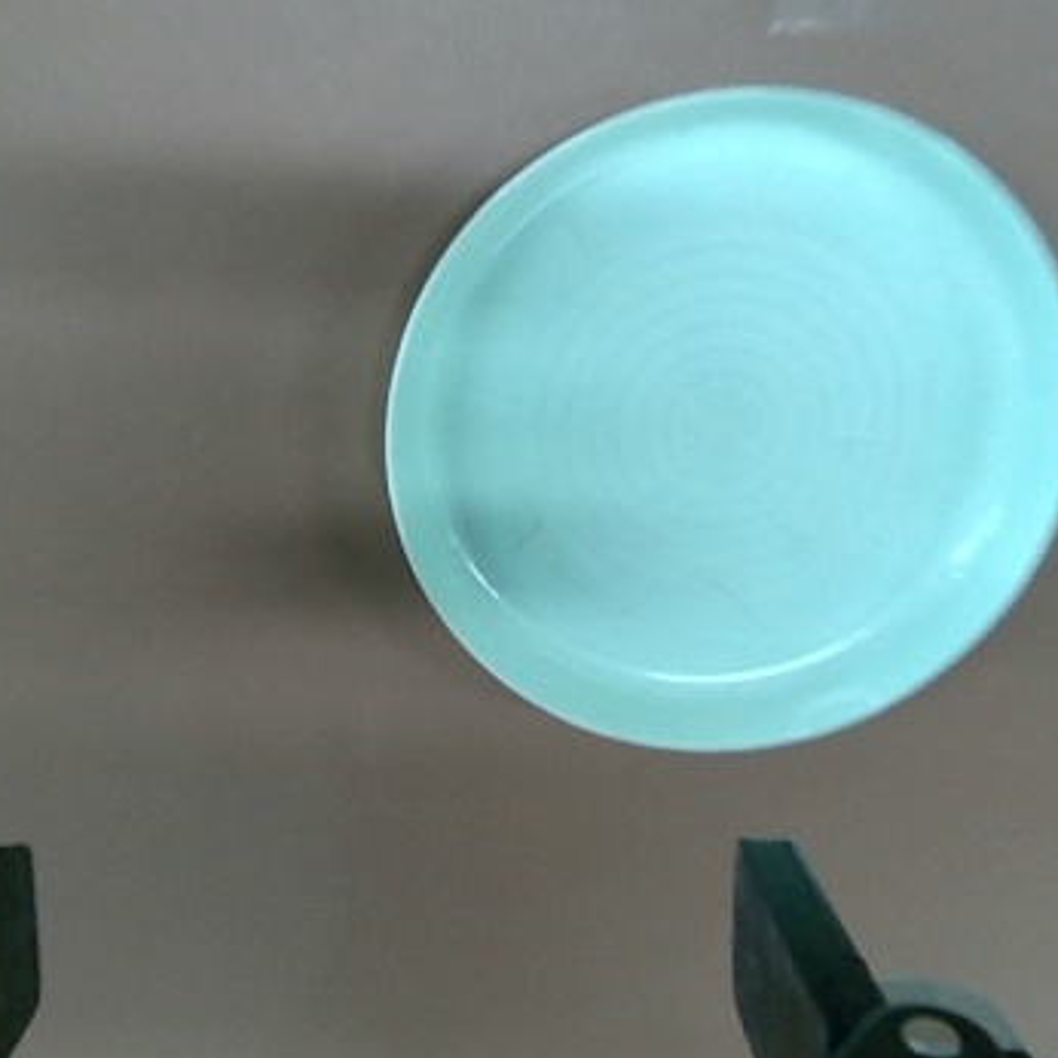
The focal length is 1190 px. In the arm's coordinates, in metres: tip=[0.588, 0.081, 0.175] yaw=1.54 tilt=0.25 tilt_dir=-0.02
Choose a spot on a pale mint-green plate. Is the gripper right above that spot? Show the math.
Pale mint-green plate: pixel (738, 383)
Going straight down, the gripper lands at: (418, 448)
Gap right in the picture: about 0.088 m
Gap up in the picture: about 0.015 m
Picture right, in the arm's axes = (cos(yaw), sin(yaw)) = (cos(1.54), sin(1.54)) = (0.031, 1.000)
Picture up, in the arm's axes = (-sin(yaw), cos(yaw)) = (-1.000, 0.031)
Move = gap right * picture right + gap up * picture up = 0.088 * (0.031, 1.000) + 0.015 * (-1.000, 0.031) = (-0.012, 0.088) m
Target = tip + move = (0.588, 0.081) + (-0.012, 0.088) = (0.576, 0.169) m
Distance to move = sqrt((-0.012)^2 + 0.088^2) = 0.089 m
Lined up (within 0.02 m)? 0.089 >= 0.02, so no
